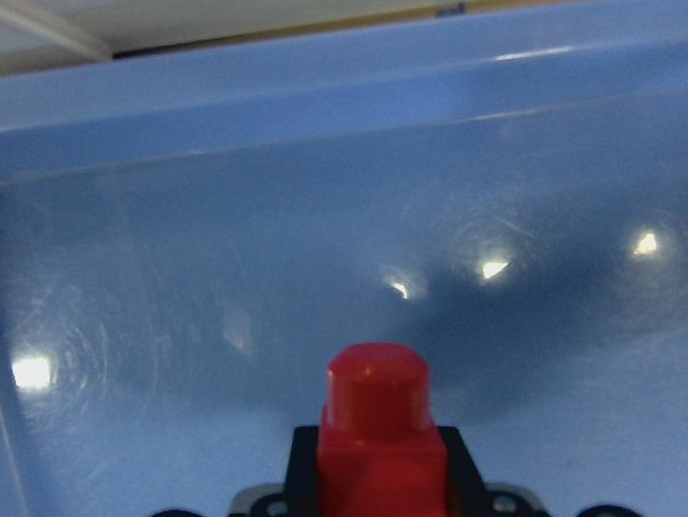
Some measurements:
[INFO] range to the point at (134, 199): 7.1 in
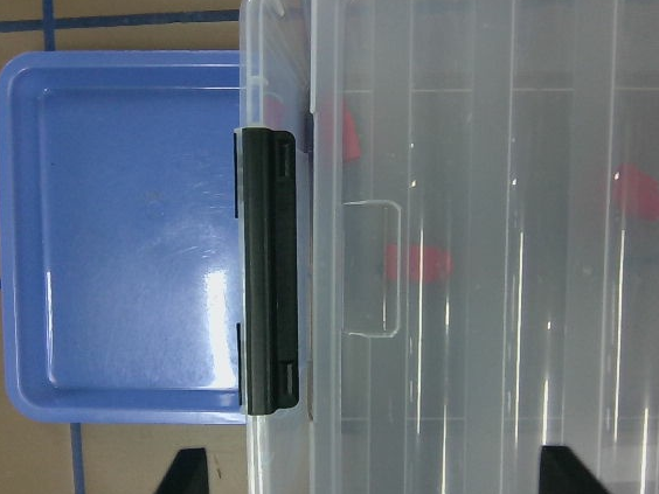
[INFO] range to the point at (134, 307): 20.3 in
